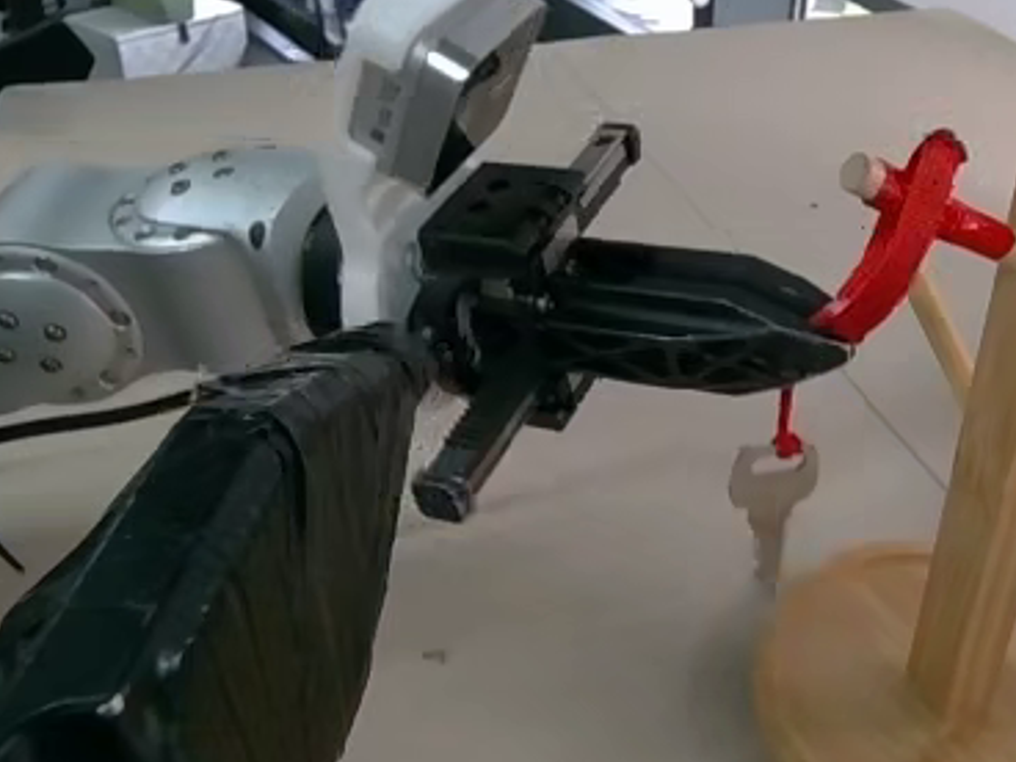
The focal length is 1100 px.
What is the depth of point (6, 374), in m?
0.292
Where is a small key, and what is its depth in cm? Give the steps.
Pixel: (771, 487)
Edge pixels: (729, 492), (790, 516)
Size in the image = sqrt((790 - 729)**2 + (516 - 492)**2) = 66 px
True size ~ 2.3 cm
Depth = focal length * true size / size in the image = 1100 * 2.3 / 66 = 38.3 cm
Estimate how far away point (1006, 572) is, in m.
0.287
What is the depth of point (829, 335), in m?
0.243
